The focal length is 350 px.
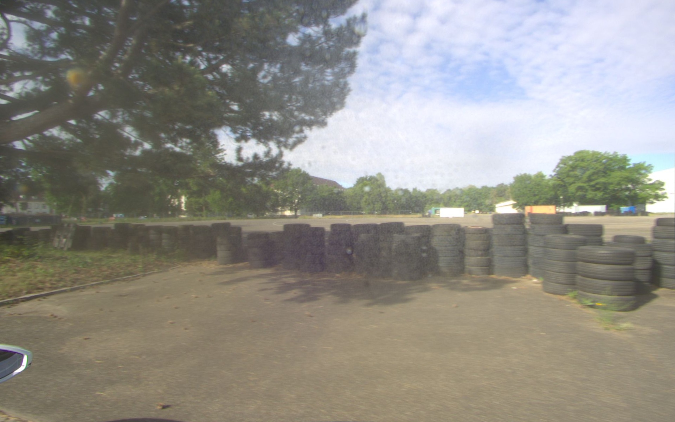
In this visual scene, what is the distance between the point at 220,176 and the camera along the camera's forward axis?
12.4 m

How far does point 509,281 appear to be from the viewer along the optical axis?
695cm

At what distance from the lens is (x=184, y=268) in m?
9.41

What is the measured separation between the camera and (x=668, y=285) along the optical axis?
6058mm

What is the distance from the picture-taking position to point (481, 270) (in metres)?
7.46

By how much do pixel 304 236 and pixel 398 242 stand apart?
2555 millimetres

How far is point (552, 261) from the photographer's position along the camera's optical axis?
5742 millimetres

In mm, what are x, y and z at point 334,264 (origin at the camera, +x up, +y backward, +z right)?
(-1120, -8461, -85)

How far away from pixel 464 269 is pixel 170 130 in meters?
6.34

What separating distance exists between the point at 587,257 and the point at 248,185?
409 inches

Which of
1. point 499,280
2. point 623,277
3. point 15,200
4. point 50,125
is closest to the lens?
point 623,277

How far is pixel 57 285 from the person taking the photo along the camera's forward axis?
682 cm

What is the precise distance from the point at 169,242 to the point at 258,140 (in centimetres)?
504

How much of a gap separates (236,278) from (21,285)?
3887mm

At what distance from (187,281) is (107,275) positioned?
1.95 meters

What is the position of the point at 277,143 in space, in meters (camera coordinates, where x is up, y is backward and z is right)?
(2.15, -10.44, -1.84)

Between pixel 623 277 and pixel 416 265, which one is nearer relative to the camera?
pixel 623 277

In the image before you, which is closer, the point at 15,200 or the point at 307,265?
the point at 307,265

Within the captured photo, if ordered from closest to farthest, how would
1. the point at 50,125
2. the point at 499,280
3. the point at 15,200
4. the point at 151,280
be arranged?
the point at 499,280 < the point at 151,280 < the point at 50,125 < the point at 15,200

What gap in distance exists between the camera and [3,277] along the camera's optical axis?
6724mm

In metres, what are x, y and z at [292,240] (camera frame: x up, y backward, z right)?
(-0.59, -9.11, -1.19)

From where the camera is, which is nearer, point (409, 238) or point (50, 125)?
point (409, 238)

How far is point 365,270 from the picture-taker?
26.8ft
